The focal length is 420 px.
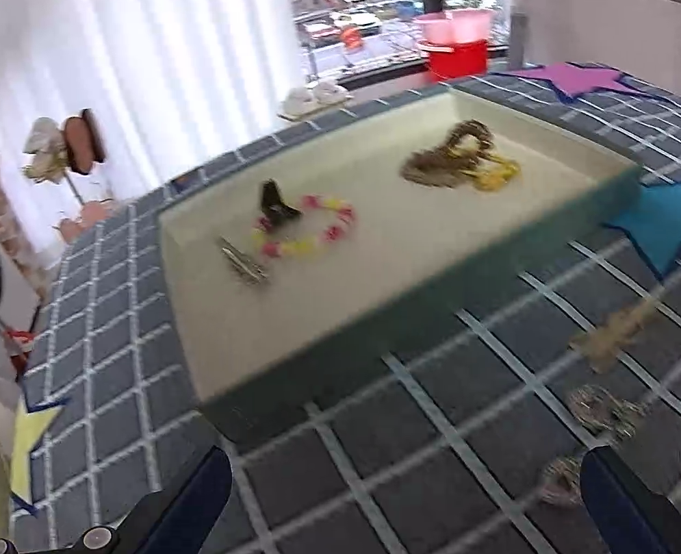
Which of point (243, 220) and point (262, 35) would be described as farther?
point (262, 35)

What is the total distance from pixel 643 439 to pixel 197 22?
72.64 inches

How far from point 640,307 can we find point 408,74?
6.799ft

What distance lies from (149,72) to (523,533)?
1.867 meters

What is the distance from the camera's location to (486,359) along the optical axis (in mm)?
178

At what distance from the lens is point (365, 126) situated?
352 millimetres

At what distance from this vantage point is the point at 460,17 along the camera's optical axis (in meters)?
1.598

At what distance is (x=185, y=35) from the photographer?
1436 millimetres

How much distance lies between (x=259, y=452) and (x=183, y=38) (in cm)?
176.4

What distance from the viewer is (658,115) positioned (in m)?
0.338

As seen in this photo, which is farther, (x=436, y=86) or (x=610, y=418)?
(x=436, y=86)

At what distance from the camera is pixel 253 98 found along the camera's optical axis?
5.607 ft

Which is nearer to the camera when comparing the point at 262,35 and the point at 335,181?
the point at 335,181

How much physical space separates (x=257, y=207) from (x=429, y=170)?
135 mm

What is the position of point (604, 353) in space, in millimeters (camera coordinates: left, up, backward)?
(-118, -32, -161)

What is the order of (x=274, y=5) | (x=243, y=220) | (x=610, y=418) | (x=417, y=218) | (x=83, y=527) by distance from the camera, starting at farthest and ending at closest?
(x=274, y=5), (x=243, y=220), (x=417, y=218), (x=83, y=527), (x=610, y=418)

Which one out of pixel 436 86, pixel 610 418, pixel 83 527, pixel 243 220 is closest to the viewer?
pixel 610 418

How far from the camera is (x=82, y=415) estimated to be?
218mm

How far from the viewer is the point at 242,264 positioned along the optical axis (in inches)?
10.51

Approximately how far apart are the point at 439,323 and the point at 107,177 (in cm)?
188.1

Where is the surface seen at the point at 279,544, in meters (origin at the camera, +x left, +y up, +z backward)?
(0.027, -0.101, -0.138)

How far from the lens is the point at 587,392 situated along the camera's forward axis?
151mm

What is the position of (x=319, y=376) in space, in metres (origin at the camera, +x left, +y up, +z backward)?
(0.010, -0.042, -0.177)
